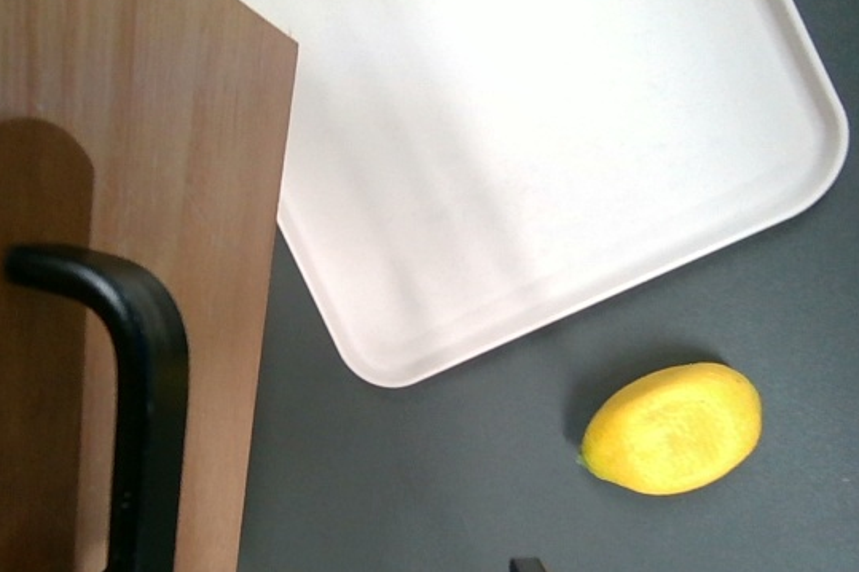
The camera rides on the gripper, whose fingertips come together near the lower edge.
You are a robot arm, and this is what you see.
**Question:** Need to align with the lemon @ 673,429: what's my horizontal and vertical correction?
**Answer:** right 15.5 cm / up 0.4 cm

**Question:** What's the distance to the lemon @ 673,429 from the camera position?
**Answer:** 28.6 cm

